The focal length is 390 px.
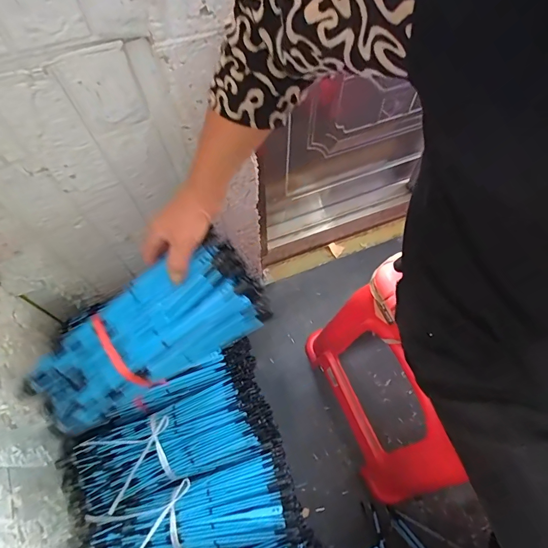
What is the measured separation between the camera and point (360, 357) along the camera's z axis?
96.9 centimetres

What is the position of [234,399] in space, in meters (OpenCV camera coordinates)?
(-0.062, 0.197, 0.615)

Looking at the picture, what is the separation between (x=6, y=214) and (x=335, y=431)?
0.767m

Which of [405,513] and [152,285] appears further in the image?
[405,513]

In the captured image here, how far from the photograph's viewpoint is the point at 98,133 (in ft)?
1.614

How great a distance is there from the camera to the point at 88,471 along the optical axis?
1.996ft

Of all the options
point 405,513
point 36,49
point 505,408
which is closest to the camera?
point 505,408

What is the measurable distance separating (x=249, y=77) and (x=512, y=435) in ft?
1.241

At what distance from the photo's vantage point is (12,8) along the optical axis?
351mm

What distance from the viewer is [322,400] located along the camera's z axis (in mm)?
927

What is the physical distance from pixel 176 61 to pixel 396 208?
2.733 ft

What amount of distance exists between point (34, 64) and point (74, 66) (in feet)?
0.119

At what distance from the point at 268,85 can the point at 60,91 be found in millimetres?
244

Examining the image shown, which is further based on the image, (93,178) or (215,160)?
(93,178)

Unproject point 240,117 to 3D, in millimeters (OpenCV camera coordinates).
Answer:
(-32, -149, 374)

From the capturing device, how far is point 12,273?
0.642 meters

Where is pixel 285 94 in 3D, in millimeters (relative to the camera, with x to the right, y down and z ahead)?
(11, -167, 363)

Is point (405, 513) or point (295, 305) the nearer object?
point (405, 513)

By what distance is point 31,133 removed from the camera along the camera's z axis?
45.7cm

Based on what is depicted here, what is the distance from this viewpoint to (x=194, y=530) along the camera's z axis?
1.837ft

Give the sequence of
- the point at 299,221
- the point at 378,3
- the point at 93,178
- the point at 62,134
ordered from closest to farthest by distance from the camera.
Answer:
the point at 378,3, the point at 62,134, the point at 93,178, the point at 299,221

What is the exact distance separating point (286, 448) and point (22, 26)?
848 millimetres

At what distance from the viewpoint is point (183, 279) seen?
1.497 ft
